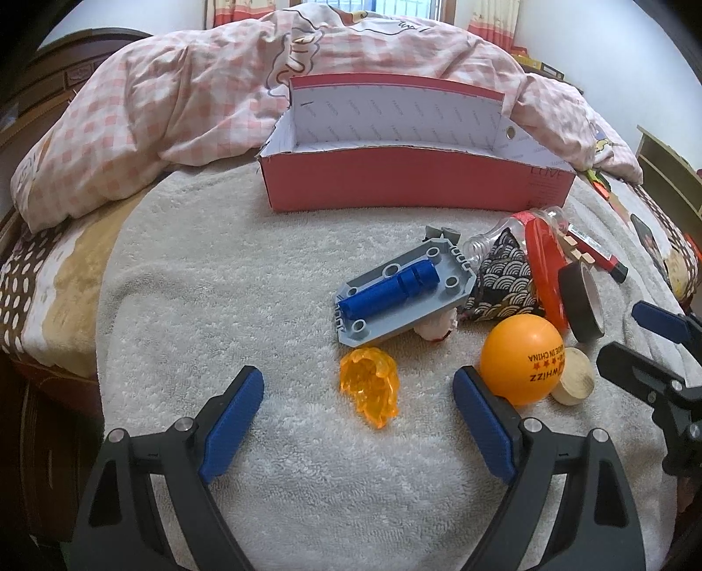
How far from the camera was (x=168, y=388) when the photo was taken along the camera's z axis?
106mm

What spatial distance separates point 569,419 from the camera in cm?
9.5

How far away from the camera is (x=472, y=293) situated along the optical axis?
123 mm

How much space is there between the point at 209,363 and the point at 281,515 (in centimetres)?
8.0

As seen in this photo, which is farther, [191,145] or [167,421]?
[191,145]

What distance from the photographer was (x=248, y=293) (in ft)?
0.48

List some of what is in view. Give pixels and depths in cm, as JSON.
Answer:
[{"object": "red box", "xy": [412, 185], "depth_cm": 18.3}]

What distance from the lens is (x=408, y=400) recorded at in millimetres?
110

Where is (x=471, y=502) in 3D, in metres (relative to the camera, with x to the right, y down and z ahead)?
(0.047, 0.085, 0.078)

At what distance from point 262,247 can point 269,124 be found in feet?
0.65

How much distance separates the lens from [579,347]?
0.12 metres

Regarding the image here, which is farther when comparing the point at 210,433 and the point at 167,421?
the point at 167,421

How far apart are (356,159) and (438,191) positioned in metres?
0.07

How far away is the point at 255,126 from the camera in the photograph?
0.25 metres

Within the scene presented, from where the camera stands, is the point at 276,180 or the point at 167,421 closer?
the point at 167,421

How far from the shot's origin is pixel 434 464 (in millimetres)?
90

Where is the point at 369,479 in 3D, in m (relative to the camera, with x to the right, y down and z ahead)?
(0.005, 0.072, 0.087)

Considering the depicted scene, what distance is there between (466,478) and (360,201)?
0.610 feet
